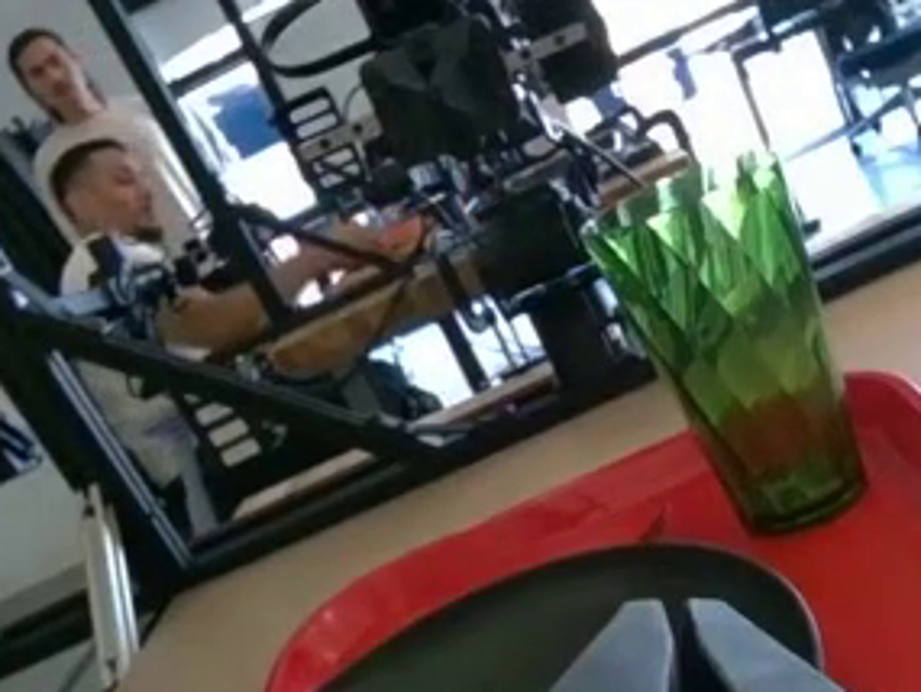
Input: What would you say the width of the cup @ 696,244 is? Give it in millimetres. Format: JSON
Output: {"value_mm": 72}
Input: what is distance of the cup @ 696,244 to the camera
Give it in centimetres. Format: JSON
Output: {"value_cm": 43.8}
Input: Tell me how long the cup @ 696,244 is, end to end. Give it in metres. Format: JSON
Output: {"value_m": 0.166}
